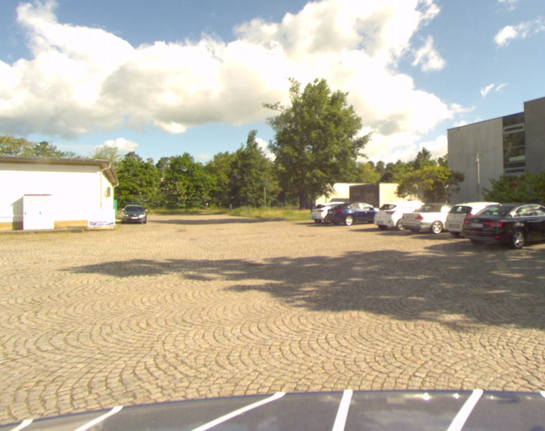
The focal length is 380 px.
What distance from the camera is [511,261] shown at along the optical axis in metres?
9.71

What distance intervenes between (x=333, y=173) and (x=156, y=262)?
65.2ft

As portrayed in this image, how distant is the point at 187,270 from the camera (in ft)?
38.0

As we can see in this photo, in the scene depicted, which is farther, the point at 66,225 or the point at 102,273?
the point at 66,225

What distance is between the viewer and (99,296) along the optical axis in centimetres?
867

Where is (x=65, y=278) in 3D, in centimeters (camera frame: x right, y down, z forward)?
(-481, 150, 1061)

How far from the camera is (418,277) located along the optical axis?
8585 mm

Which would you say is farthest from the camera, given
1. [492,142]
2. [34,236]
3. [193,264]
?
[492,142]

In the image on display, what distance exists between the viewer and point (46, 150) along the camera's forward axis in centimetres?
7099

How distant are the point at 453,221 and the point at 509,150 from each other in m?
18.1

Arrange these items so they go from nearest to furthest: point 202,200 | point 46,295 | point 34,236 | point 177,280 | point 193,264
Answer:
point 46,295
point 177,280
point 193,264
point 34,236
point 202,200

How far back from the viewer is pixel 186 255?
14568mm

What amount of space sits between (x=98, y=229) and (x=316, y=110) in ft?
55.3

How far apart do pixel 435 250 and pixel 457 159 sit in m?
23.1

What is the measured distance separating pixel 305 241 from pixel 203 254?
450 cm

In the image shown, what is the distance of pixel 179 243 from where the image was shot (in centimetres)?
1836

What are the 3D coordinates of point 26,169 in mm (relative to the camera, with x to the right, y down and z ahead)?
(-13486, -2689, 25164)

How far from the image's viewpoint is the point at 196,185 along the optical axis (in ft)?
253

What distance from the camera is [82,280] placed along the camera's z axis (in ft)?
33.8

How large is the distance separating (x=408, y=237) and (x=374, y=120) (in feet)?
60.9

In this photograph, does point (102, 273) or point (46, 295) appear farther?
point (102, 273)

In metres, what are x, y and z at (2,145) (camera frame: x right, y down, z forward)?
(-39.20, -10.69, 66.97)
